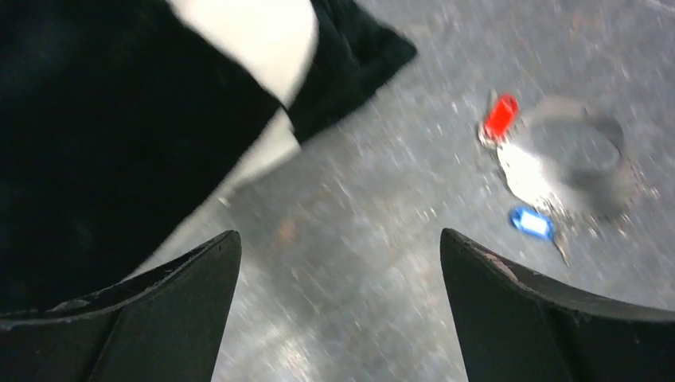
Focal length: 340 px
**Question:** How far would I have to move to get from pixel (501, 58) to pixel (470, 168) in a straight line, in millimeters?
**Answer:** About 113 mm.

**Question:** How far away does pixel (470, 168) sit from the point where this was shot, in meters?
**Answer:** About 0.325 m.

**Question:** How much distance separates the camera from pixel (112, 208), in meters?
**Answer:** About 0.152 m.

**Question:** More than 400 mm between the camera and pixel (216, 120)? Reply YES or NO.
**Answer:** NO.

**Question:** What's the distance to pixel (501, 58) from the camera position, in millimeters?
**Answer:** About 333 mm.

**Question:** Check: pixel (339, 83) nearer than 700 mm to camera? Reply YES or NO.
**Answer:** YES.

